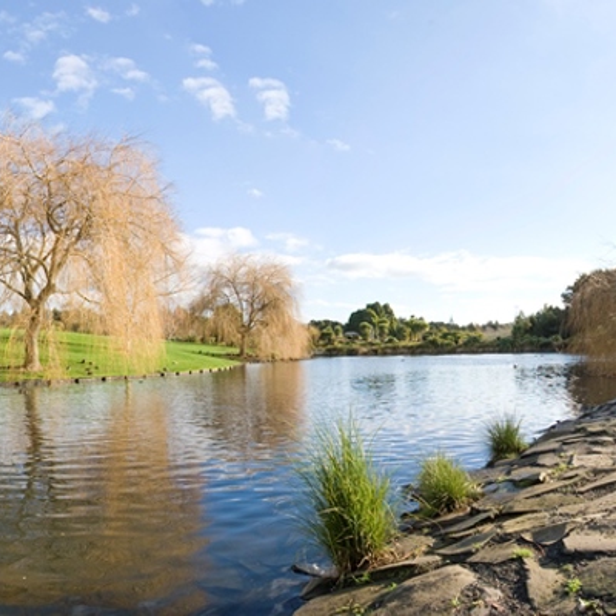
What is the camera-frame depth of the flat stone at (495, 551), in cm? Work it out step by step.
Opposite edges: (466, 561), (523, 548)
Actual size parallel to the image plane ~ 40.3 cm
Apparent size = sqrt((523 - 466)**2 + (561 - 548)**2) = 58 px
Focal length ~ 740 px
Distance from the camera = focal length * actual size / apparent size = 740 * 40.3 / 58 = 514.2 cm
